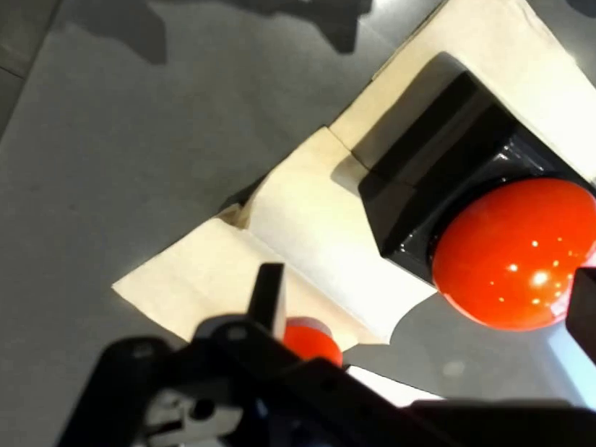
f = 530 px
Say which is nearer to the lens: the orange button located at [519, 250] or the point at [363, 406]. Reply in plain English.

Between the orange button located at [519, 250] and the point at [363, 406], the one closer to the camera is the point at [363, 406].

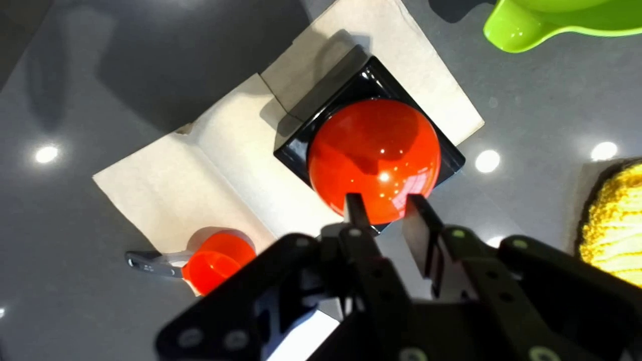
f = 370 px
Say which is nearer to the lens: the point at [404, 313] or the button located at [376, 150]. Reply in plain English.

Between the point at [404, 313] and the button located at [376, 150], the one closer to the camera is the point at [404, 313].

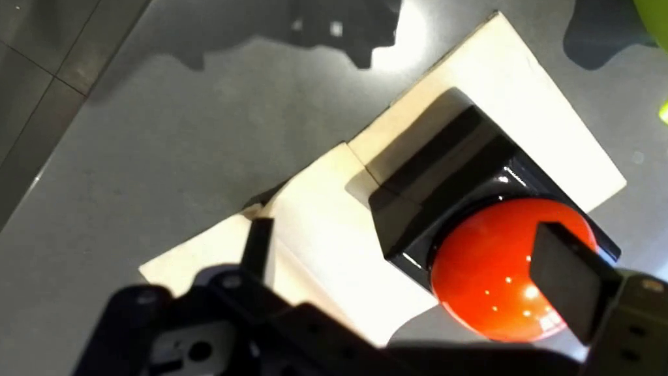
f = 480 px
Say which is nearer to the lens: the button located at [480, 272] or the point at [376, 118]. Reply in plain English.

Between the button located at [480, 272] and the point at [376, 118], the one closer to the camera is the button located at [480, 272].

